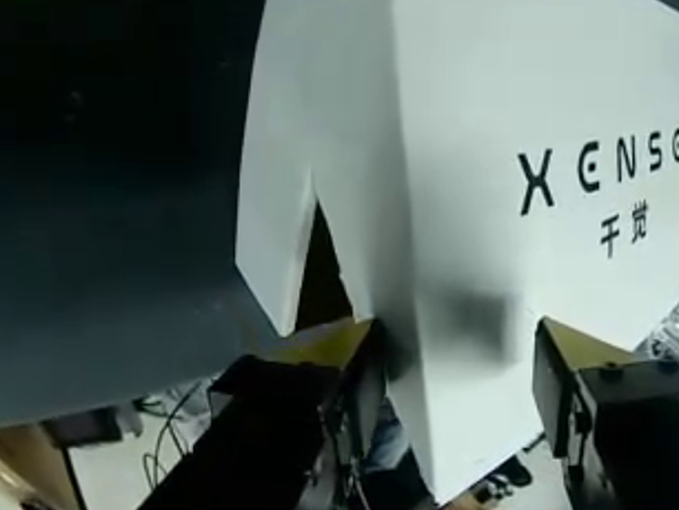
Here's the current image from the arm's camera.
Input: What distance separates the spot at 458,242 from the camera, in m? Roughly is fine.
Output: roughly 0.10 meters
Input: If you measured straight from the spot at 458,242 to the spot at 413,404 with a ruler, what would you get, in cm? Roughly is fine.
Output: roughly 5 centimeters
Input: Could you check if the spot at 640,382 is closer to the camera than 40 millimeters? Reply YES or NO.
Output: NO
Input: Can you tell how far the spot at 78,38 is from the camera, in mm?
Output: roughly 98 millimeters
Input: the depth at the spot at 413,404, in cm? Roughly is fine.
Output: roughly 12 centimeters
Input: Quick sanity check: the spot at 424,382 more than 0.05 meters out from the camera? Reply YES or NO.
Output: YES
